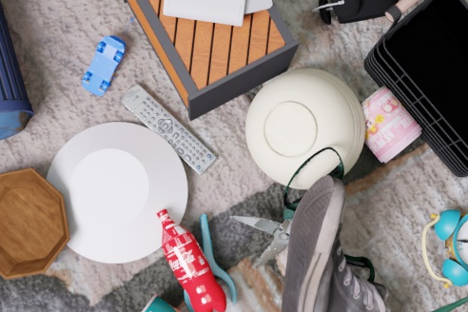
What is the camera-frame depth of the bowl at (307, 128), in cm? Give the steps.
Opposite edges: (304, 68), (304, 190)
True span across the view: about 14.7 cm
Apparent span = 190 - 68 = 122 px
Focal length: about 870 px
Depth = focal length * true span / apparent span = 870 * 14.7 / 122 = 104.8 cm
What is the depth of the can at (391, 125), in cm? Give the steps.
Opposite edges: (364, 100), (404, 149)
True span across the view: about 7.9 cm
Apparent span = sqrt((404 - 364)^2 + (149 - 100)^2) = 63 px
Depth = focal length * true span / apparent span = 870 * 7.9 / 63 = 109.1 cm
